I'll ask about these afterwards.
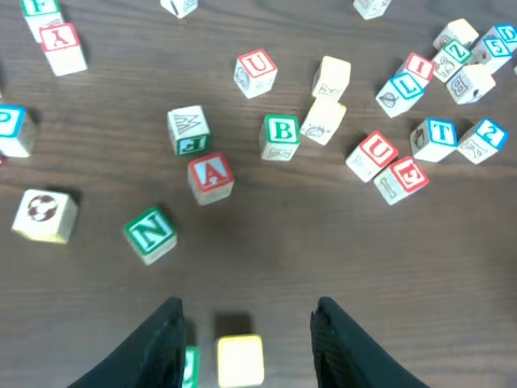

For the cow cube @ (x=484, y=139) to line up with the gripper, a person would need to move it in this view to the left.
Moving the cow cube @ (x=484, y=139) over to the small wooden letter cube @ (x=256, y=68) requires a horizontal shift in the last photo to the left.
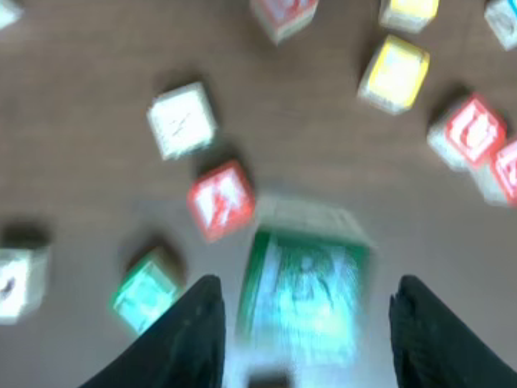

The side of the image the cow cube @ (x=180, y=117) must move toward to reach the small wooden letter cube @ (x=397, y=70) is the right.
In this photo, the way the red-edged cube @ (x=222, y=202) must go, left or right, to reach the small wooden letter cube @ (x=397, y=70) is right.
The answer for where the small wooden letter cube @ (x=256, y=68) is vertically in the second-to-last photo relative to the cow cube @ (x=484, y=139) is up.
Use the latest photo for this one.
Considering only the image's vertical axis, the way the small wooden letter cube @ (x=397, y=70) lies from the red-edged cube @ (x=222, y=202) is up.
